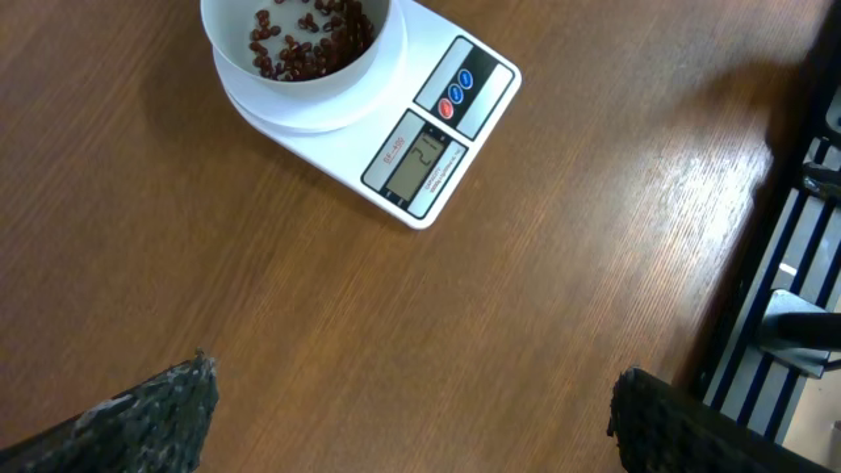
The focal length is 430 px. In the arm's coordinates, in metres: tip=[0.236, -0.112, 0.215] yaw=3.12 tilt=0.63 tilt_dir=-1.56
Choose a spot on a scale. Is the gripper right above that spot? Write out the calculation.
Scale: at (421, 145)
Where the gripper would land: (425, 335)
Gap right in the image ≈ -0.004 m
Gap up in the image ≈ 0.141 m
Image right, in the arm's axes = (cos(yaw), sin(yaw)) = (cos(3.12), sin(3.12)) = (-1.000, 0.022)
Image up, in the arm's axes = (-sin(yaw), cos(yaw)) = (-0.022, -1.000)
Move = gap right × image right + gap up × image up = -0.004 × (-1.000, 0.022) + 0.141 × (-0.022, -1.000) = (0.001, -0.141) m
Target = tip + move = (0.236, -0.112) + (0.001, -0.141) = (0.237, -0.253) m
Distance to move = √(0.001² + (-0.141)²) = 0.141 m
Lined up (within 0.02 m)? 0.141 ≥ 0.02, so no
